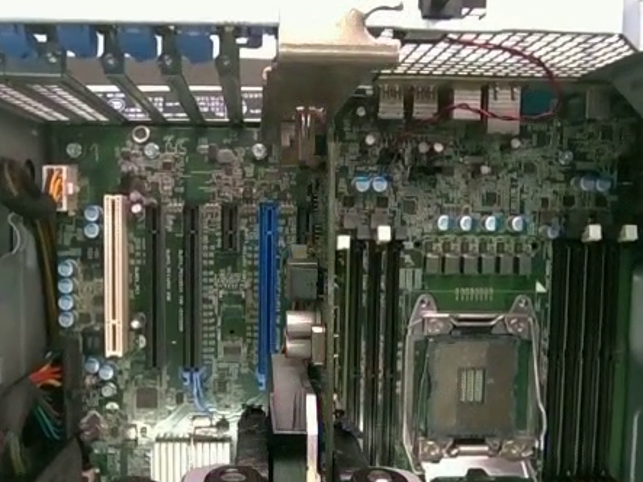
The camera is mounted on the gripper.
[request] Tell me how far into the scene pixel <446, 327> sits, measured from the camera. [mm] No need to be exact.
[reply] 323 millimeters
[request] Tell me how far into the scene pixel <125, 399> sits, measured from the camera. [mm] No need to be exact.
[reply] 305 millimeters
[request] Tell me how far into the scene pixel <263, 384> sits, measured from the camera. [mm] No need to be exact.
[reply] 307 millimeters
